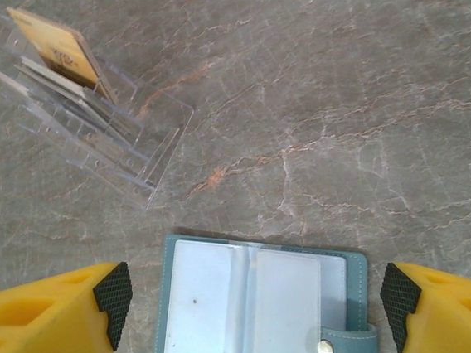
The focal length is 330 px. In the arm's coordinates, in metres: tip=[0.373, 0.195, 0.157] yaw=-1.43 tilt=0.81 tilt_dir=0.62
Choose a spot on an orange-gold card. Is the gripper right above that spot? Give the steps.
Orange-gold card: at (60, 45)
Going straight down, the gripper lands at: (345, 253)
Gap right in the picture: about -0.155 m
Gap up in the picture: about 0.133 m
Picture right, in the arm's axes = (cos(yaw), sin(yaw)) = (cos(-1.43), sin(-1.43)) = (0.140, -0.990)
Picture up, in the arm's axes = (-sin(yaw), cos(yaw)) = (0.990, 0.140)
Move = gap right * picture right + gap up * picture up = -0.155 * (0.140, -0.990) + 0.133 * (0.990, 0.140) = (0.110, 0.172) m
Target = tip + move = (0.373, 0.195) + (0.110, 0.172) = (0.483, 0.367) m
Length of the move = sqrt(0.110^2 + 0.172^2) = 0.204 m
Lined up (within 0.02 m)? 0.204 >= 0.02, so no
